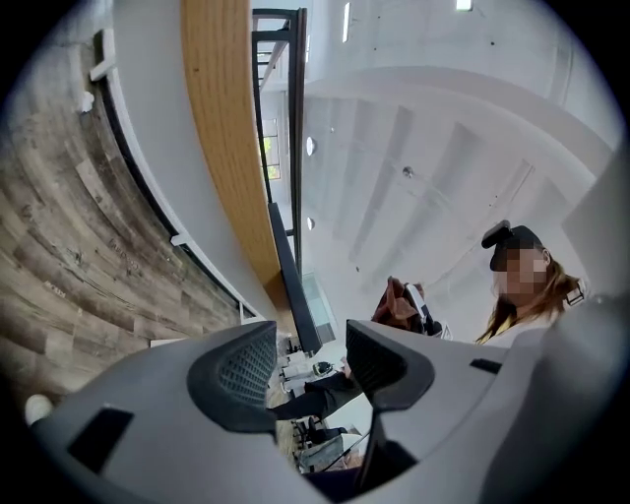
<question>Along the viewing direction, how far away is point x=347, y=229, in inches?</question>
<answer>235.1 in</answer>
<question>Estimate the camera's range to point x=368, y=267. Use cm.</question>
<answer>511.2 cm</answer>
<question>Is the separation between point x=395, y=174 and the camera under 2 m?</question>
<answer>no</answer>
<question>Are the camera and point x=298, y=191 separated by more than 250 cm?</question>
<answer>no</answer>
